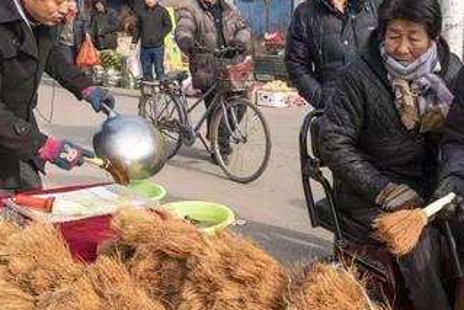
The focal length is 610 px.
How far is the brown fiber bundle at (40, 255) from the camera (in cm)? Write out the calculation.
Endpoints: (17, 225), (62, 285)
Real size: about 15.1 cm
Apparent size = sqrt((62 - 17)^2 + (285 - 225)^2) = 75 px
Distance from the camera = focal length * real size / apparent size = 610 * 15.1 / 75 = 122.8 cm
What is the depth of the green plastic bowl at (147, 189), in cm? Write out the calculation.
Endpoints: (129, 184), (164, 198)
Real size: about 13.8 cm
Apparent size = sqrt((164 - 129)^2 + (198 - 184)^2) = 38 px
Distance from the camera = focal length * real size / apparent size = 610 * 13.8 / 38 = 221.5 cm
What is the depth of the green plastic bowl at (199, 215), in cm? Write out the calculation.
Endpoints: (164, 208), (235, 217)
Real size: about 24.2 cm
Apparent size = sqrt((235 - 164)^2 + (217 - 208)^2) = 72 px
Distance from the camera = focal length * real size / apparent size = 610 * 24.2 / 72 = 205.0 cm
